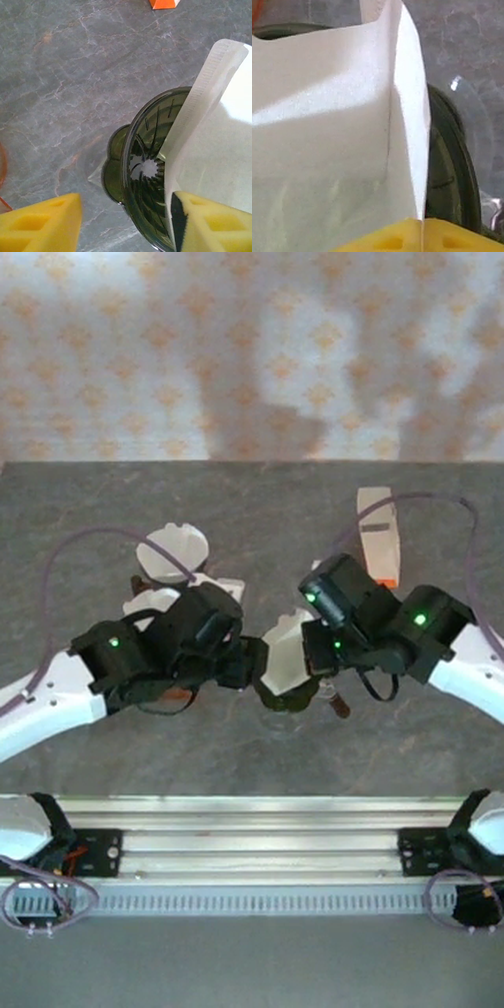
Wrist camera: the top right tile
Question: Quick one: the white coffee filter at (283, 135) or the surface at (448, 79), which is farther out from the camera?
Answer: The farther one is the surface at (448, 79).

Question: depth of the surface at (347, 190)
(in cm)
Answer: It's about 13.2 centimetres away.

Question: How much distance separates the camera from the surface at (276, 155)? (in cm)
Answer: Depth: 12.9 centimetres.

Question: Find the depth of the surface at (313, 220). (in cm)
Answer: Somewhere near 13.5 centimetres.

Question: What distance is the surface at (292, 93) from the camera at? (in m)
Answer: The camera is 0.121 metres from the surface at (292, 93).

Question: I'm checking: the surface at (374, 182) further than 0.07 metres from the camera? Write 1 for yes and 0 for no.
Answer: 1

